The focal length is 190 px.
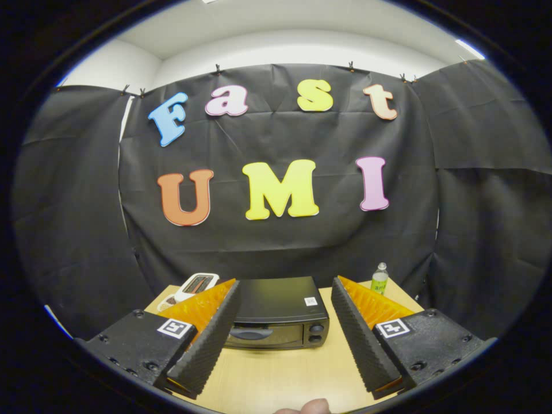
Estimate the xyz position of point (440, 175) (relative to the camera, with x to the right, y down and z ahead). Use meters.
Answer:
(0.959, -0.225, 0.747)

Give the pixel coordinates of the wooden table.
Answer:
(283,373)

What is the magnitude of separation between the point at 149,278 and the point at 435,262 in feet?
5.753

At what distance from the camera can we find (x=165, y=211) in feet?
2.799

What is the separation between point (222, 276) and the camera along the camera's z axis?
85.8 centimetres

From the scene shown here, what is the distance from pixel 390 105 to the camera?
78.5cm

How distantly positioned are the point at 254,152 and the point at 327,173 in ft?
1.236

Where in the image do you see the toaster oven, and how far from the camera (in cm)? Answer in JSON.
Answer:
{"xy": [278, 310], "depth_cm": 39.0}

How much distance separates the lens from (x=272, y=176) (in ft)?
2.864

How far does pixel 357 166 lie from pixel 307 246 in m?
0.523

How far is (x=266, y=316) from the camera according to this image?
37.0 centimetres

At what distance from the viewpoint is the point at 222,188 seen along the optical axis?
869 mm

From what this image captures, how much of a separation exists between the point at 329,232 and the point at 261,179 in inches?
17.23

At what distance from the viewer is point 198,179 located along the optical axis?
2.836ft

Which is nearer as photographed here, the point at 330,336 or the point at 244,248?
the point at 330,336

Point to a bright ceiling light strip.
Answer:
(470,49)

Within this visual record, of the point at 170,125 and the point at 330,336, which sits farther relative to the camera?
the point at 170,125

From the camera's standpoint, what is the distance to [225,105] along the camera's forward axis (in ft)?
2.774

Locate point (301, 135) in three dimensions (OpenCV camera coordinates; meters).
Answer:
(0.123, -0.411, 0.858)
